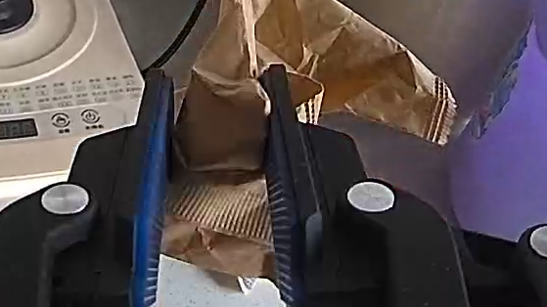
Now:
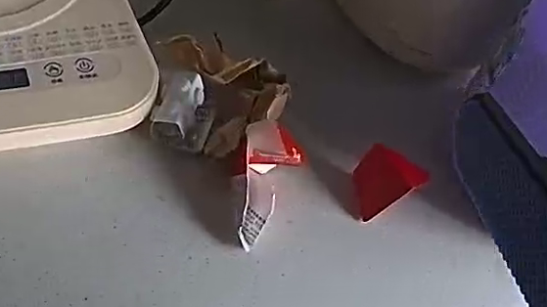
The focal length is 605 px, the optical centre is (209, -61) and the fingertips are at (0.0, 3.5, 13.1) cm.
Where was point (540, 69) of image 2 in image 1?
[528, 122]
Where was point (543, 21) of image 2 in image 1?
[530, 76]
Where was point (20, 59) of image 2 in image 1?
[28, 109]
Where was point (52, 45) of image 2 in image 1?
[59, 96]
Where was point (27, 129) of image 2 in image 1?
[36, 177]
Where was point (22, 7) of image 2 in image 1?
[29, 58]
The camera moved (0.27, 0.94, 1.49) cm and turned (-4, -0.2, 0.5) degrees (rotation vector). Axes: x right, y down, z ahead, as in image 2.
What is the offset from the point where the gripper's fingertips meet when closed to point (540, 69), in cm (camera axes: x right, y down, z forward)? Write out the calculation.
Same point in image 1: (528, 122)
Lens distortion: too large to triangulate
Depth by eye ~ 27.8 cm
Right of the camera ~ 17.4 cm
Down from the camera ~ 6.8 cm
Offset = (right, down, depth) - fingertips = (17.4, 6.8, 27.8) - (0.0, 3.5, 13.1) = (17.4, 3.3, 14.7) cm
Would closing now pinch that exact spot? no
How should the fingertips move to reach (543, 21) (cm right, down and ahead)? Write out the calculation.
Same point in image 1: (530, 76)
Lens distortion: too large to triangulate
Depth by eye ~ 28.0 cm
Right of the camera ~ 17.5 cm
Down from the camera ~ 4.3 cm
Offset = (right, down, depth) - fingertips = (17.5, 4.3, 28.0) - (0.0, 3.5, 13.1) = (17.5, 0.8, 14.9) cm
Would closing now pinch that exact spot? no
